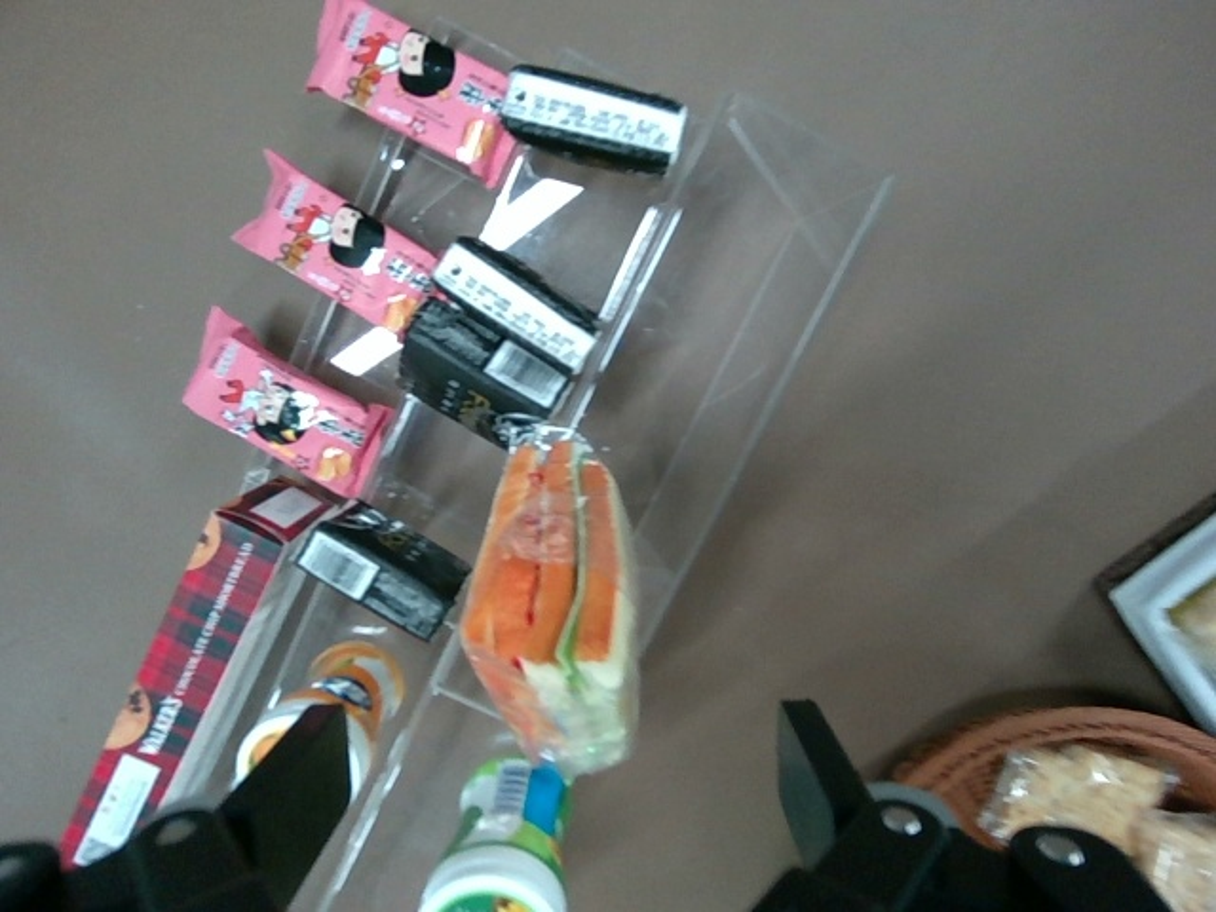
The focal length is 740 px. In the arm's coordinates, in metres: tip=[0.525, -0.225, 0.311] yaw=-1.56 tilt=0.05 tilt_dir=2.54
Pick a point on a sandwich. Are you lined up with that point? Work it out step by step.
Sandwich: pixel (551, 627)
Where the gripper would land: (593, 585)
Error right in the image ≈ -0.012 m
Error up in the image ≈ -0.011 m
Image right, in the arm's axes = (cos(yaw), sin(yaw)) = (cos(-1.56), sin(-1.56)) = (0.011, -1.000)
Image up, in the arm's axes = (-sin(yaw), cos(yaw)) = (1.000, 0.011)
Move = error right * image right + error up * image up = -0.012 * (0.011, -1.000) + (-0.011) * (1.000, 0.011) = (-0.011, 0.012) m
New position = tip + move = (0.525, -0.225) + (-0.011, 0.012) = (0.514, -0.213) m
Distance to move = sqrt((-0.011)^2 + 0.012^2) = 0.016 m
Lined up (within 0.02 m)? 0.016 < 0.02, so yes
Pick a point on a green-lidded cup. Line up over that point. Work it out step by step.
Green-lidded cup: pixel (498, 854)
Where the gripper would land: (593, 585)
Error right in the image ≈ -0.039 m
Error up in the image ≈ -0.112 m
Image right, in the arm's axes = (cos(yaw), sin(yaw)) = (cos(-1.56), sin(-1.56)) = (0.011, -1.000)
Image up, in the arm's axes = (-sin(yaw), cos(yaw)) = (1.000, 0.011)
Move = error right * image right + error up * image up = -0.039 * (0.011, -1.000) + (-0.112) * (1.000, 0.011) = (-0.112, 0.038) m
New position = tip + move = (0.525, -0.225) + (-0.112, 0.038) = (0.413, -0.187) m
Distance to move = sqrt((-0.112)^2 + 0.038^2) = 0.118 m
Lined up already (within 0.02 m)? 0.118 >= 0.02, so no
